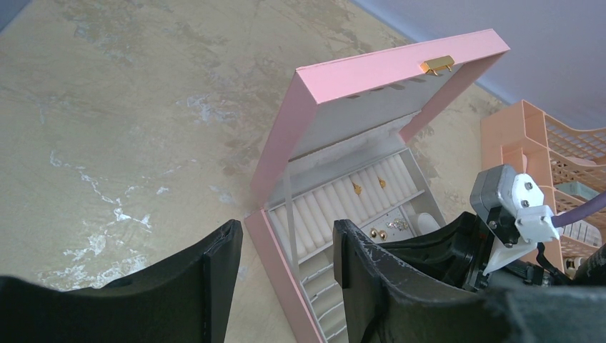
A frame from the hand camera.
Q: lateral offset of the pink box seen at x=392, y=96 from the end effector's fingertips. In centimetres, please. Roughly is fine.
The left/right gap between the gripper fingers and the pink box seen at x=392, y=96 measures 8 centimetres right.
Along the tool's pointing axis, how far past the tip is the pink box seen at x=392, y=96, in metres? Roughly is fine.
Looking down the gripper's axis, the fingertips are behind the pink box seen at x=392, y=96 by 0.16 metres.
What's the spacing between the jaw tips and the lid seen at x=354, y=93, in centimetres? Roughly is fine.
Distance from the claw tips to the lid seen at x=354, y=93 is estimated at 9 centimetres.
